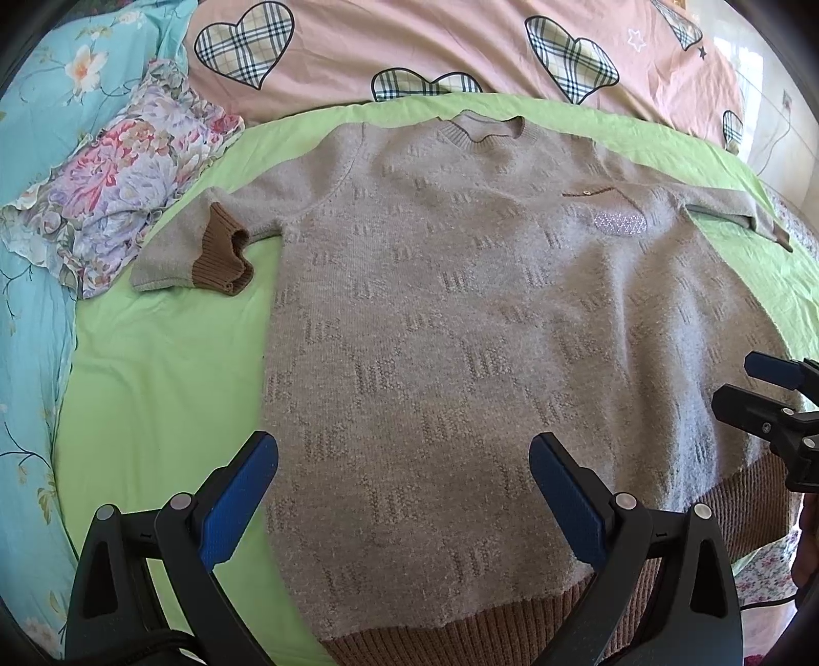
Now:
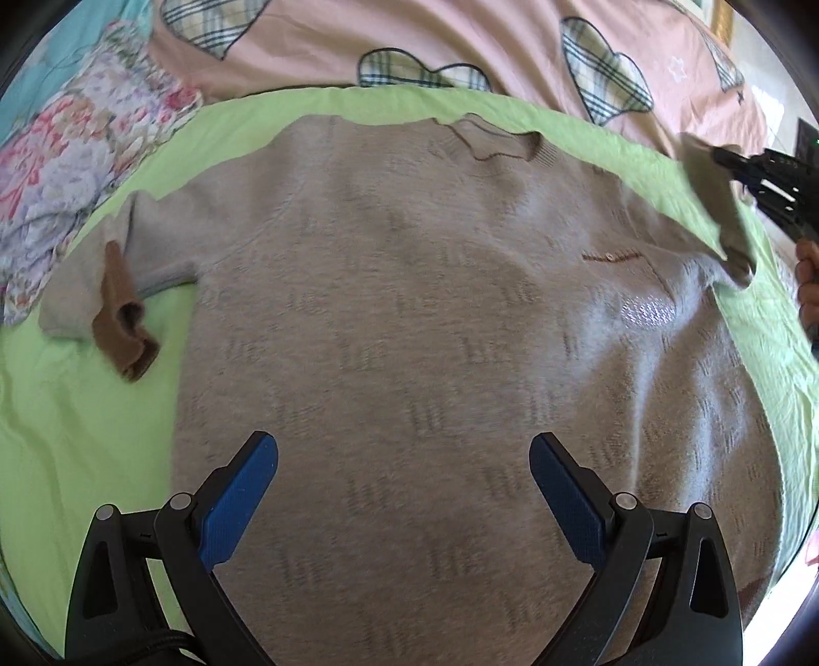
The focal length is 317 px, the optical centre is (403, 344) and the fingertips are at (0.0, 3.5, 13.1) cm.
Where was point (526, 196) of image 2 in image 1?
[514, 161]
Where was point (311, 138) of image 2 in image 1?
[349, 138]
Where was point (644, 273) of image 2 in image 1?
[615, 198]
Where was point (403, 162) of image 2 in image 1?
[419, 148]
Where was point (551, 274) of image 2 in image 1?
[535, 202]
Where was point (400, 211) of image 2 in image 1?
[422, 177]
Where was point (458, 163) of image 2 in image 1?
[460, 145]
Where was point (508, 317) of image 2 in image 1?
[503, 224]
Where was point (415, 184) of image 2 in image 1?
[430, 161]
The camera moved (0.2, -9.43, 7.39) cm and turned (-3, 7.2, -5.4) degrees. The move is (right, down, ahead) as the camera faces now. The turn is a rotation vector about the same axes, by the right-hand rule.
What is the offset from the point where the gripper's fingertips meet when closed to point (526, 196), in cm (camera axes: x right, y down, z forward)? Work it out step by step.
Match in image 1: (514, 161)
Lens distortion: too large to triangulate
Depth by eye ≈ 25.9 cm
Right of the camera ≈ 11.6 cm
Down from the camera ≈ -13.9 cm
Offset = (right, down, depth) − fingertips = (11.6, -13.9, 25.9) − (0.0, 3.5, 13.1) = (11.6, -17.4, 12.8) cm
Between the fingers? no
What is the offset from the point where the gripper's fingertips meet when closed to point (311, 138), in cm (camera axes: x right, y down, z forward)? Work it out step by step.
Match in image 1: (349, 138)
Lens distortion: too large to triangulate
Depth by eye ≈ 24.0 cm
Right of the camera ≈ -8.5 cm
Down from the camera ≈ -19.1 cm
Offset = (right, down, depth) − fingertips = (-8.5, -19.1, 24.0) − (0.0, 3.5, 13.1) = (-8.5, -22.6, 10.9) cm
Between the fingers? no
